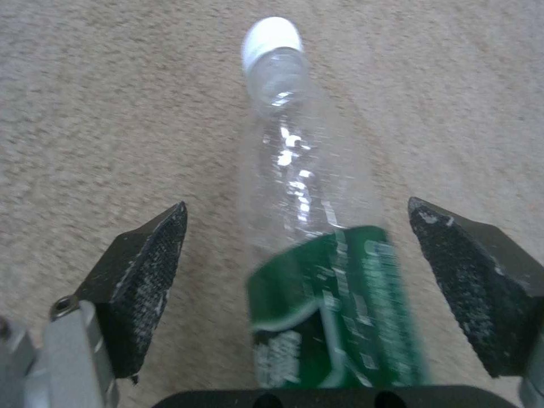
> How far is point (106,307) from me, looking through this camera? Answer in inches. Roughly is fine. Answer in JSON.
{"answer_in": 3}
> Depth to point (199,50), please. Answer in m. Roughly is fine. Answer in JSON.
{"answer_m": 0.16}
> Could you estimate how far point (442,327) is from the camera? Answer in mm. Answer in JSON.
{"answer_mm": 150}
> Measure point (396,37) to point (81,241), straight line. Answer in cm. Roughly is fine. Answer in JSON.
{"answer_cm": 23}
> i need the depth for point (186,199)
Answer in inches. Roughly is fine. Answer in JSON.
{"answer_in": 5}
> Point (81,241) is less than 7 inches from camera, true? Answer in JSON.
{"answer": true}
